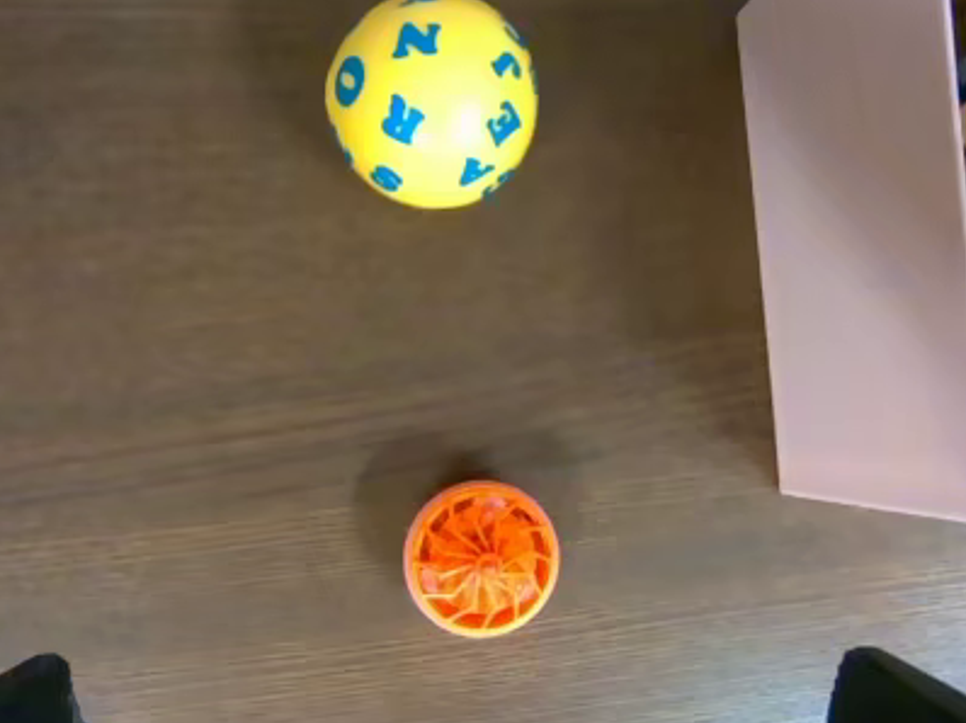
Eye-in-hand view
### What planar move lines the claw up with the yellow ball @ (430, 78), no forward motion?
0.9cm to the left, 6.0cm up

### How far forward along the gripper's axis does the orange ridged disc @ (479, 561) sit relative to the gripper's fingertips?
13.9cm

### How much left-right adjustment before the fingers are lined up with the orange ridged disc @ (479, 561)?
0.5cm to the right

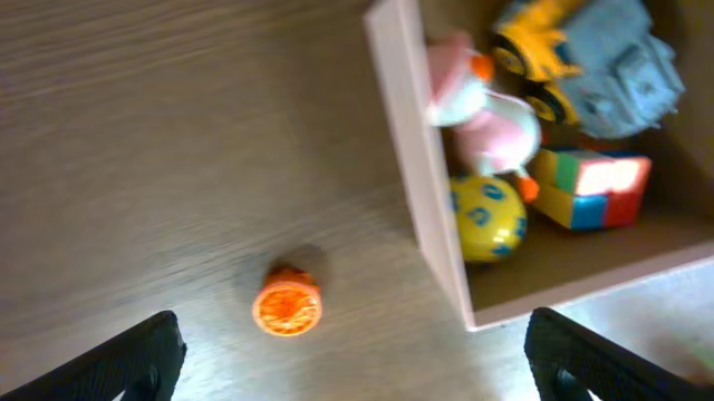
### How far forward along the gripper's axis does the multicoloured cube @ (591, 182) sit relative to the gripper's fingertips?
15.1cm

### How much left-right adjustment before the fingers are lined up with the multicoloured cube @ (591, 182)?
15.7cm to the right

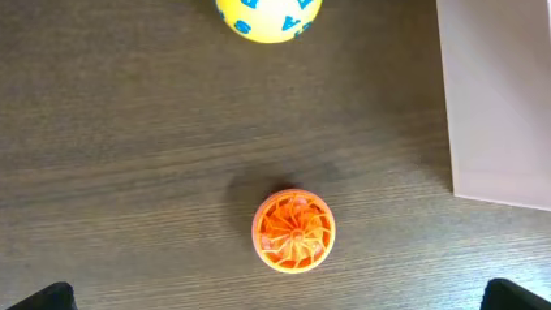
### How far forward along the gripper's axis does the orange ridged disc @ (292, 231) sit relative to the gripper's fingertips?
14.0cm

### How much left-right adjustment before the fingers are lined up with the orange ridged disc @ (292, 231)?
0.5cm to the right

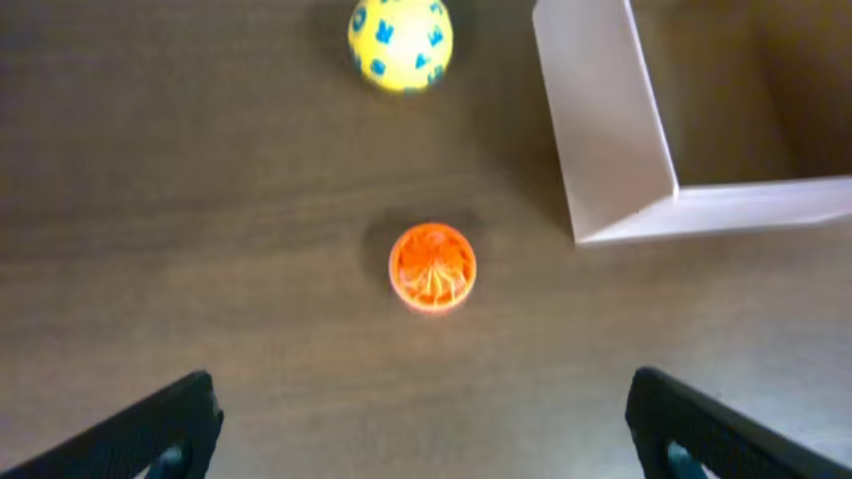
### How far forward along the gripper's axis does the orange ridged disc @ (433, 260) sit relative to the gripper's fingertips?
15.2cm

### How much left-right adjustment before the fingers are lined up with the orange ridged disc @ (433, 260)?
0.4cm to the right

